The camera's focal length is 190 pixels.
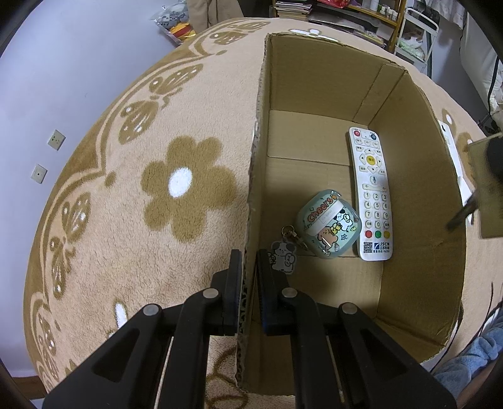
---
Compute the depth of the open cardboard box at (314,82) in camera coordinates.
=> 16.2 cm or so.
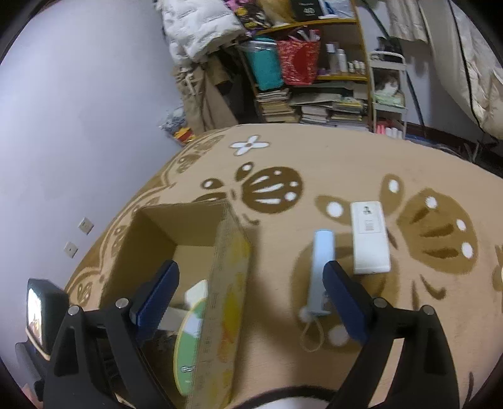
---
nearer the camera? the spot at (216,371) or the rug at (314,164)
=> the spot at (216,371)
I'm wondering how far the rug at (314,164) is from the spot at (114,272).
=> ~37.3 cm
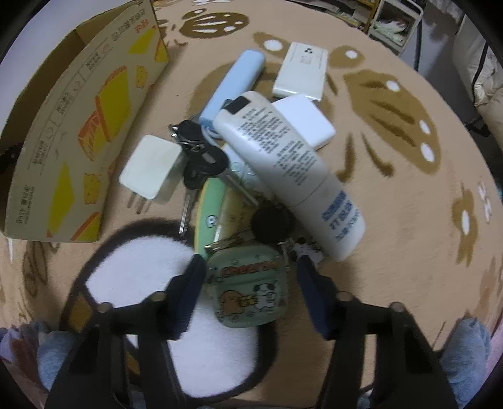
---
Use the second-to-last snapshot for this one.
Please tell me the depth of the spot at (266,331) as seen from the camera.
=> The spot at (266,331) sits about 20.2 cm away.
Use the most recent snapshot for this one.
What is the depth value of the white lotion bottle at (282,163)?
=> Roughly 11.3 cm.
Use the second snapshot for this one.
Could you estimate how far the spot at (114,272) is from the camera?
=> Around 19.0 cm.
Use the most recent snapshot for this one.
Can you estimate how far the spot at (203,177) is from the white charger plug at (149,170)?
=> Estimated: 4.6 cm.
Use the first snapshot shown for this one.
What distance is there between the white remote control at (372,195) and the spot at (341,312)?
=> My estimate is 14.1 cm.
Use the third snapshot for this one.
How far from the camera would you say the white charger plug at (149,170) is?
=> 13.8 cm from the camera.
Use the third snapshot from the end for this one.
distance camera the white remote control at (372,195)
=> The depth is 16.5 cm.
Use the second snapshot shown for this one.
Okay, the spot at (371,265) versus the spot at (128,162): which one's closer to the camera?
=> The spot at (371,265) is nearer.
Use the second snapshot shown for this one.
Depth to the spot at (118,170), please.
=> 102.8 cm or so.
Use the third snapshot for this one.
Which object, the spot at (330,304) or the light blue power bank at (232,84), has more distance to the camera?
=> I think the light blue power bank at (232,84).
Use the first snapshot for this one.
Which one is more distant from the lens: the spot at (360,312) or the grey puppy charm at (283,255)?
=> The grey puppy charm at (283,255) is further.
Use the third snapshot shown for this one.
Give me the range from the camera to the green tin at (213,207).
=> It's roughly 14.4 cm from the lens.
